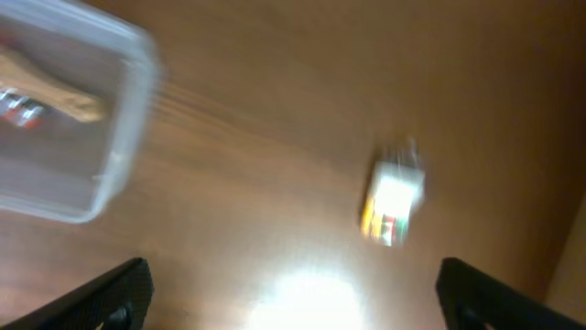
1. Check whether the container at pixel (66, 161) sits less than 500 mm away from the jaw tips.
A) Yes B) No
A) Yes
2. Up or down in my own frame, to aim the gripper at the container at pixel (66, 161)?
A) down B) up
A) down
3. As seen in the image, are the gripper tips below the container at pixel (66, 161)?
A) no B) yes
B) yes
